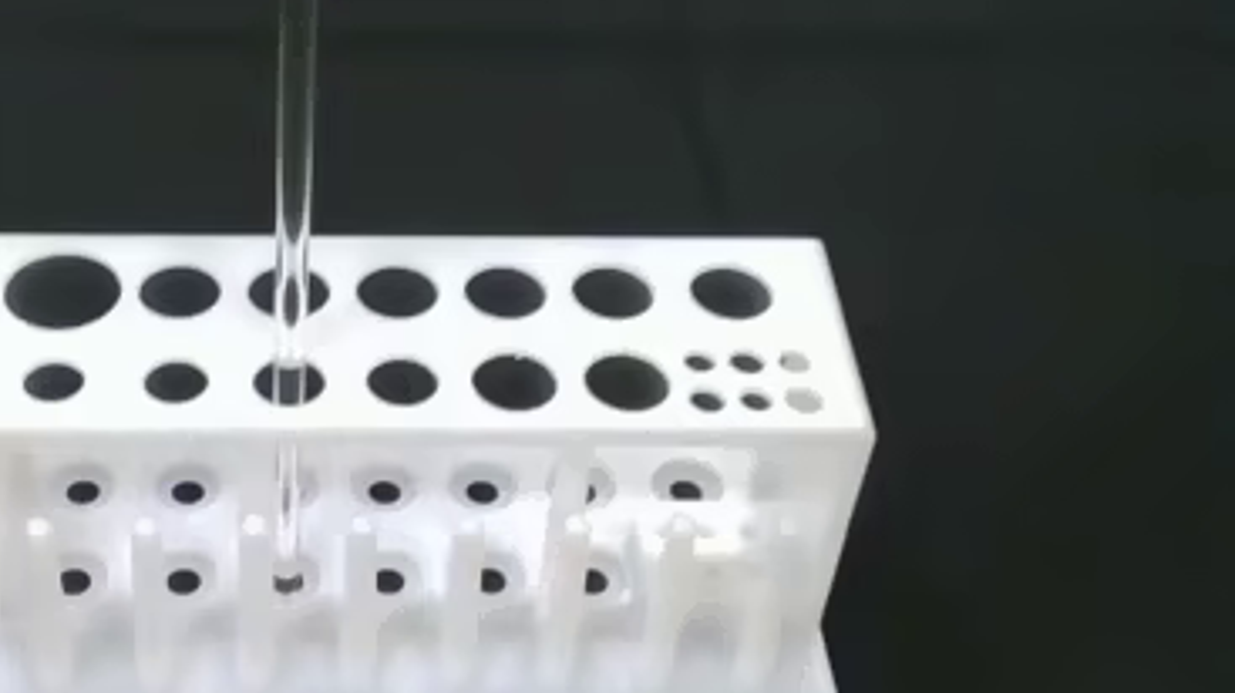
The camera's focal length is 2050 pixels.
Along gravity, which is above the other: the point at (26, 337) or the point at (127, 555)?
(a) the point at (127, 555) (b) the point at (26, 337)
(b) the point at (26, 337)
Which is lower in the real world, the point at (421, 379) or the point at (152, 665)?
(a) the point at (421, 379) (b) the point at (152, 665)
(b) the point at (152, 665)
